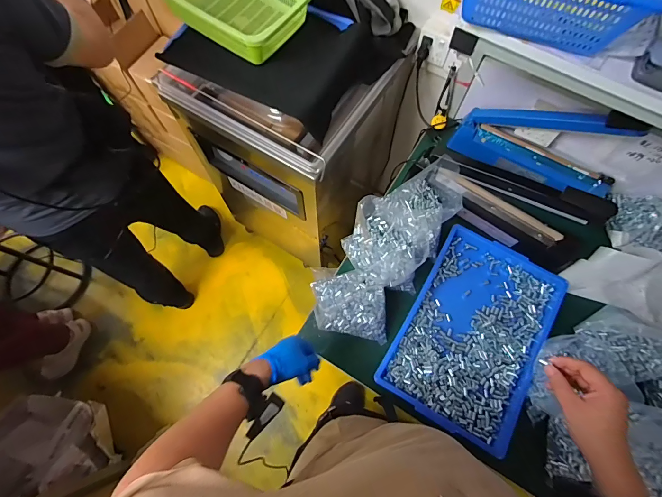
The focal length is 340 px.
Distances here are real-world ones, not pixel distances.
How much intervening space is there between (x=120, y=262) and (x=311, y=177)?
2.543 ft

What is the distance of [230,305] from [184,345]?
249 millimetres

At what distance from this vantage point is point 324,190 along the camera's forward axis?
1581 mm

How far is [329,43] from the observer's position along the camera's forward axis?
32.30 inches

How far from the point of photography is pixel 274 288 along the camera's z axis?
60.95 inches

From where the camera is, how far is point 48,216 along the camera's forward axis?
805mm

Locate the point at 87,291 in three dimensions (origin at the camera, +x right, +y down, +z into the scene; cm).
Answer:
(-108.7, 19.2, 153.7)

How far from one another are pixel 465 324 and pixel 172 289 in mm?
1149

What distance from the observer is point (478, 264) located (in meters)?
0.841

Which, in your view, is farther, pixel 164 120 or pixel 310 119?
pixel 164 120

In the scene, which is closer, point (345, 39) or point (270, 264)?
point (345, 39)

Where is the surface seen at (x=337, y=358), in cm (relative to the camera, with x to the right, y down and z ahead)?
(1.5, 24.8, 77.4)

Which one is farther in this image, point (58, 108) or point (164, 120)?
point (164, 120)

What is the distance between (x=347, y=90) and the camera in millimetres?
837

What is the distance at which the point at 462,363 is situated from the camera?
757 millimetres

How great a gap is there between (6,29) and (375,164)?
107.7cm

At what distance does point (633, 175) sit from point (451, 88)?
1.573ft

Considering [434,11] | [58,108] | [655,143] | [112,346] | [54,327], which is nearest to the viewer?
[58,108]

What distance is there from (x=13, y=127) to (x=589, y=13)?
0.880 m

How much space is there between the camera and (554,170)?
84.7cm

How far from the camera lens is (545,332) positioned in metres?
0.751

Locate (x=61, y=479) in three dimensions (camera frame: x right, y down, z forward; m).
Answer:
(-0.796, 0.683, 1.018)

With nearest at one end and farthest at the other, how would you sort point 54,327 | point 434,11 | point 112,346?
point 434,11, point 54,327, point 112,346
